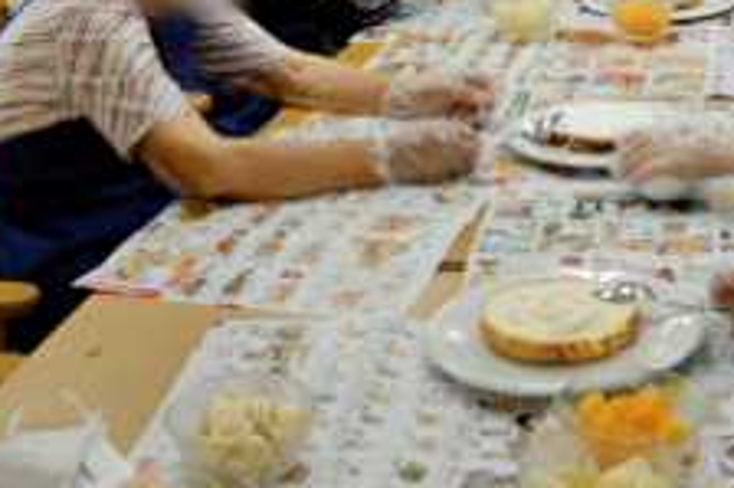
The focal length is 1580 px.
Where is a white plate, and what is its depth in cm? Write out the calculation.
Location: (561, 381)
Endpoints: (424, 352), (706, 338)
Span in pixels = sqrt((706 - 424)^2 + (352 - 338)^2) = 282 px
Real span ≈ 25.6 cm
Depth = focal length * real span / span in pixels = 1580 * 25.6 / 282 = 143.4 cm
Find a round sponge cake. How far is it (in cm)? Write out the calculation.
Location: (555, 322)
Endpoints: (483, 319), (640, 329)
Span in pixels = sqrt((640 - 483)^2 + (329 - 319)^2) = 157 px
Real span ≈ 14.4 cm
Depth = focal length * real span / span in pixels = 1580 * 14.4 / 157 = 144.9 cm
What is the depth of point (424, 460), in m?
1.309
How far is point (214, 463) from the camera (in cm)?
126.2
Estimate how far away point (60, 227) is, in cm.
190.2
